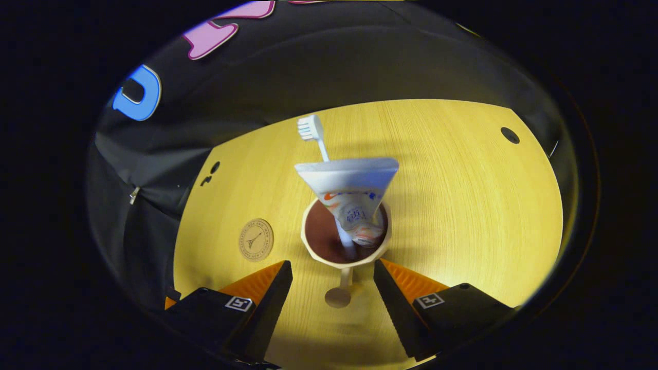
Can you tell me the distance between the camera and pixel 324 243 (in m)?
0.155

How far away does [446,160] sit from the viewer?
0.718ft

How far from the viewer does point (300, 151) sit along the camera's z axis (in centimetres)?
35.1

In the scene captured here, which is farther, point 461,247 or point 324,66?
point 324,66

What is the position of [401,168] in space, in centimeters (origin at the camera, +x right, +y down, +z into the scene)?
(11.5, -3.8, 24.4)

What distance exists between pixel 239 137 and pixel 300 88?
349 mm

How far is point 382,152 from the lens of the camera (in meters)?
0.272

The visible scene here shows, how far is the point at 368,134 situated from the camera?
0.995ft

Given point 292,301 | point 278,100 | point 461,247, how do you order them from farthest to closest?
point 278,100
point 292,301
point 461,247

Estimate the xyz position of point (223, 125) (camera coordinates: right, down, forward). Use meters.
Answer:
(-0.340, -0.236, 0.417)

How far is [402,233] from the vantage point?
0.651 feet

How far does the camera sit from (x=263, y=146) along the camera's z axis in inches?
16.53

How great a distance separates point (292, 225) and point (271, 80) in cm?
34.0

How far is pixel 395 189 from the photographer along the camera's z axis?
0.762ft

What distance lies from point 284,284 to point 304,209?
17.4 cm

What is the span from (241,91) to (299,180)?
0.285 m

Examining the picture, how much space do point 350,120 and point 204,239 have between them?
0.511 metres

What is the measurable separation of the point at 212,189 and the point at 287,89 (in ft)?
1.310

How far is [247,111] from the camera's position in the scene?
1.193 ft

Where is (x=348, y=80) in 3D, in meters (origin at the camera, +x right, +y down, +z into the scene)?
(0.041, -0.259, 0.274)

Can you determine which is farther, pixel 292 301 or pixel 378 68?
pixel 378 68

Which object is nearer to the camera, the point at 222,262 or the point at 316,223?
the point at 316,223

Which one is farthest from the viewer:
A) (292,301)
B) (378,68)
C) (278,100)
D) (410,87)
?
(278,100)
